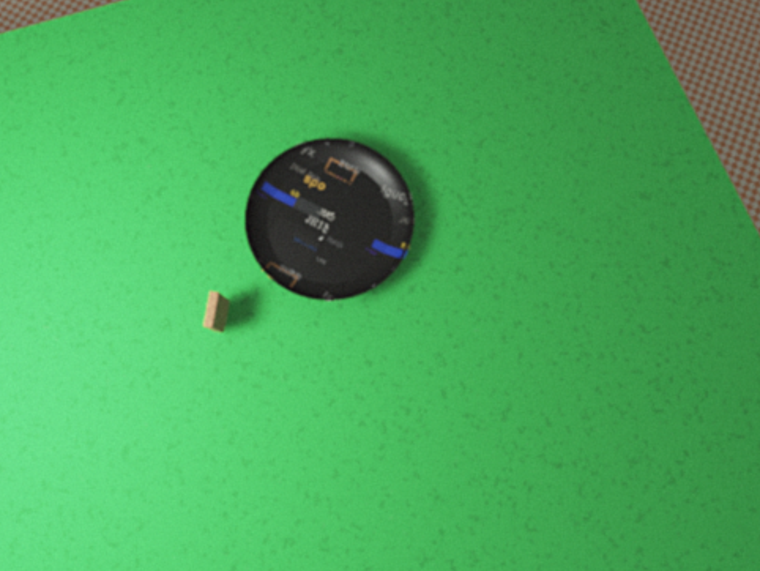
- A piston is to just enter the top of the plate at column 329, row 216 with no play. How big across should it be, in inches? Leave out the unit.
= 7.7
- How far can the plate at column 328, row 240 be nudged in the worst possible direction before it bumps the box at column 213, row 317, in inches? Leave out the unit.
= 2.0
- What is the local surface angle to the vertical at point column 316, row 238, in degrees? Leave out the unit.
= 90
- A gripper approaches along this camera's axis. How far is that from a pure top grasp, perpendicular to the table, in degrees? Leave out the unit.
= 11
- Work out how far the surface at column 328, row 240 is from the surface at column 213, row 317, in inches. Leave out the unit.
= 6.4
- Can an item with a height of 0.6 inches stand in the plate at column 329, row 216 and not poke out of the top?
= Yes.
